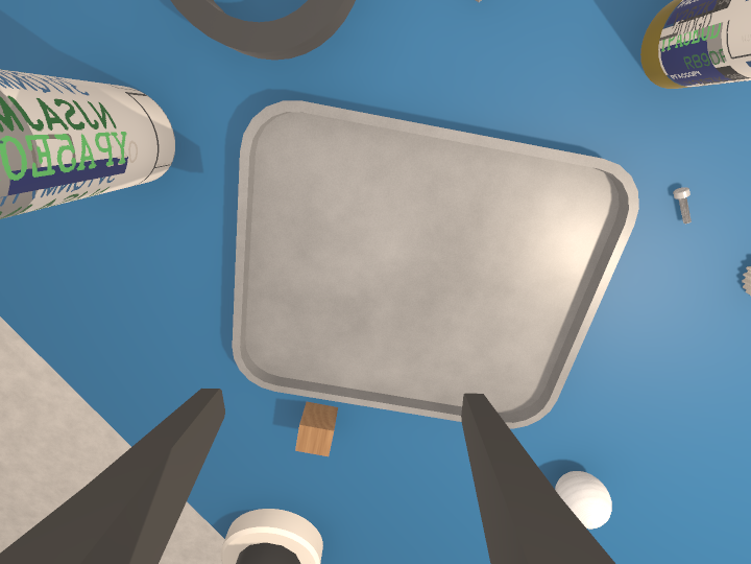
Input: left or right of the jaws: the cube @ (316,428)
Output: Left.
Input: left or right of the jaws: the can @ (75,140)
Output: Left.
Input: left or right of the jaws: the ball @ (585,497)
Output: Right.
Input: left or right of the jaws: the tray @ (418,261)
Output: Right.
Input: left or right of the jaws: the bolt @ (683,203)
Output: Right.
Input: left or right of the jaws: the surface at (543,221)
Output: Right.
